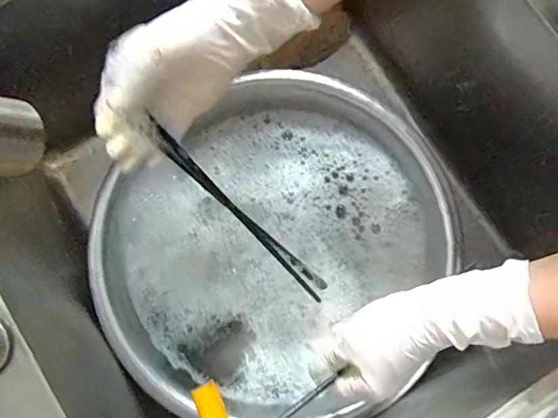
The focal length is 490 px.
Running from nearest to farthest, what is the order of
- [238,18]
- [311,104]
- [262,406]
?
[238,18], [262,406], [311,104]

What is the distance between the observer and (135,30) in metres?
0.37

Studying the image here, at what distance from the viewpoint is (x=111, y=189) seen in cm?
52.9

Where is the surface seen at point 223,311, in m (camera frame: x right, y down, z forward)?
(-0.063, 0.116, 0.559)

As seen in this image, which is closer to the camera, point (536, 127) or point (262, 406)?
point (262, 406)

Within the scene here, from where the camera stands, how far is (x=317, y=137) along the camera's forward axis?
58.1cm

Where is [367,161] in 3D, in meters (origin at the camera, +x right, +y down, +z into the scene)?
(0.102, -0.055, 0.570)

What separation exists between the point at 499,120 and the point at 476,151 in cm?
4.6

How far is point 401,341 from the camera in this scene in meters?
0.34

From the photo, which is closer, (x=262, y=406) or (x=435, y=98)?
(x=262, y=406)

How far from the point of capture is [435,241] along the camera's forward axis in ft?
1.82

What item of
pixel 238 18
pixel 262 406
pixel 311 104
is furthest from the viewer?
pixel 311 104

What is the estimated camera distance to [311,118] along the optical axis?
23.07 inches

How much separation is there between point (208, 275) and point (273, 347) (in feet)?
0.36

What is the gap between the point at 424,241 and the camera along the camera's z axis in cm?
55.7

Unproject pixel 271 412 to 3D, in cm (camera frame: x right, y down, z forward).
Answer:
(-0.8, 21.7, 52.6)

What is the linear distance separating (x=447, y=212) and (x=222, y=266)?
0.866 ft

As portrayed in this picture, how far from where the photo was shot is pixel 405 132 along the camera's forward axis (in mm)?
567

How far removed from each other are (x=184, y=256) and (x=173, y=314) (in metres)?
0.07

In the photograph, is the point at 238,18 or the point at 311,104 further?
the point at 311,104

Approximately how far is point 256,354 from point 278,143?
0.798ft

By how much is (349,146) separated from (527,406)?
32.8cm

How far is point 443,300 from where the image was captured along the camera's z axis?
0.35m
